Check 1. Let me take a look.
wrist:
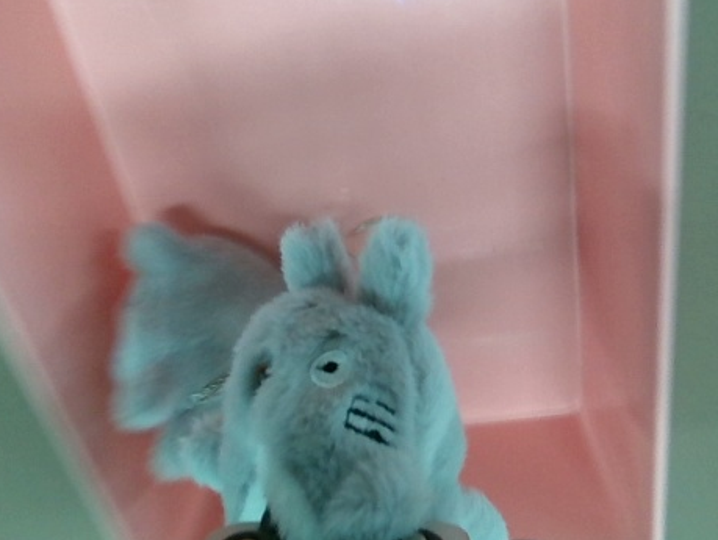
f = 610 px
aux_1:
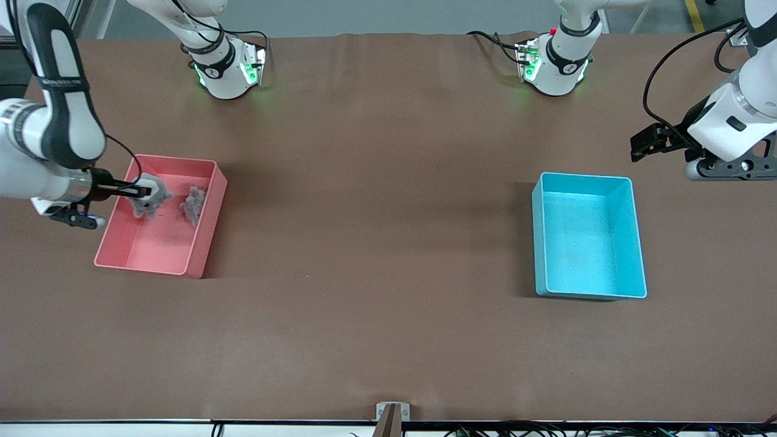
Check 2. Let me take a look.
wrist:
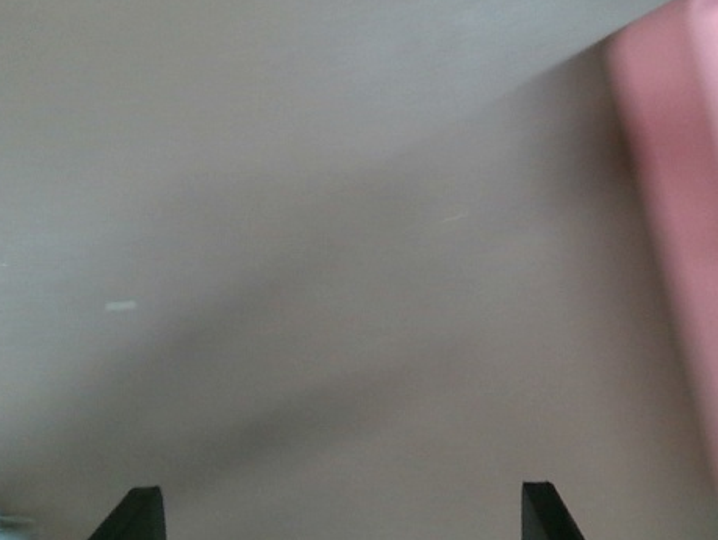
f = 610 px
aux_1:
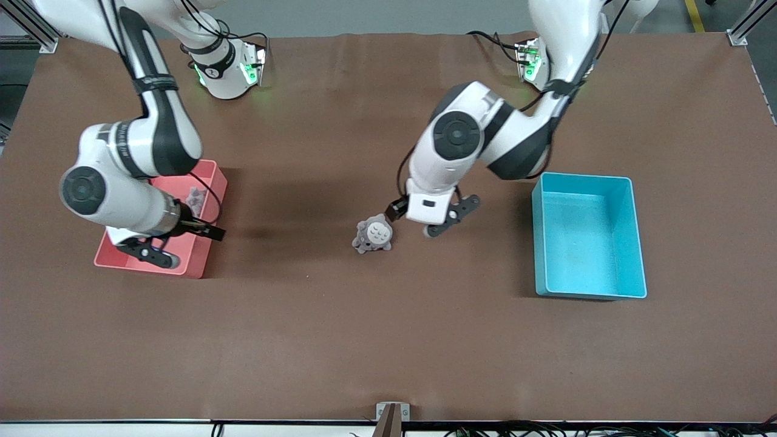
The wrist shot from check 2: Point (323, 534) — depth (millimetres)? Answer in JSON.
{"value_mm": 366}
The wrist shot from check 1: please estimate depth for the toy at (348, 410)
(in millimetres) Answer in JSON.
{"value_mm": 138}
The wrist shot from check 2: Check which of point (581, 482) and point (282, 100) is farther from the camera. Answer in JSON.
{"value": "point (581, 482)"}
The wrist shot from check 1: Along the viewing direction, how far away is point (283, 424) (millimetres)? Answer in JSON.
{"value_mm": 139}
